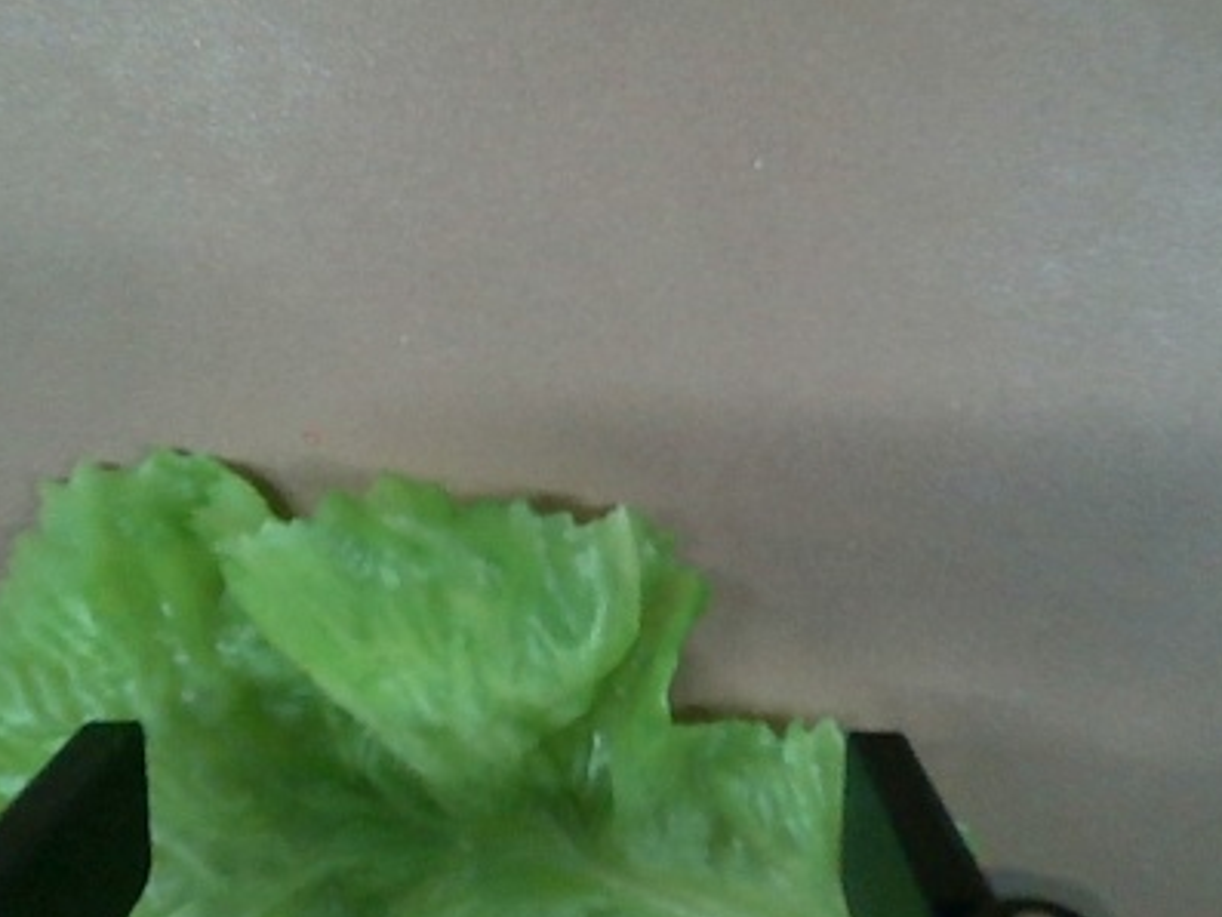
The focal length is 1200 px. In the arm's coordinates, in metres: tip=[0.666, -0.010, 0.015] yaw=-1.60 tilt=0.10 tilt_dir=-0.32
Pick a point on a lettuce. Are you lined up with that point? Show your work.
Lettuce: at (441, 826)
Going straight down, the gripper lands at: (505, 758)
Error right in the picture ≈ -0.010 m
Error up in the picture ≈ -0.012 m
Picture right, in the arm's axes = (cos(yaw), sin(yaw)) = (cos(-1.60), sin(-1.60)) = (-0.029, -1.000)
Picture up, in the arm's axes = (-sin(yaw), cos(yaw)) = (1.000, -0.029)
Move = error right × picture right + error up × picture up = -0.010 × (-0.029, -1.000) + (-0.012) × (1.000, -0.029) = (-0.012, 0.010) m
Target = tip + move = (0.666, -0.010) + (-0.012, 0.010) = (0.654, 0.000) m
Length of the move = √((-0.012)² + 0.010²) = 0.016 m
Lined up (within 0.02 m)? 0.016 < 0.02, so yes
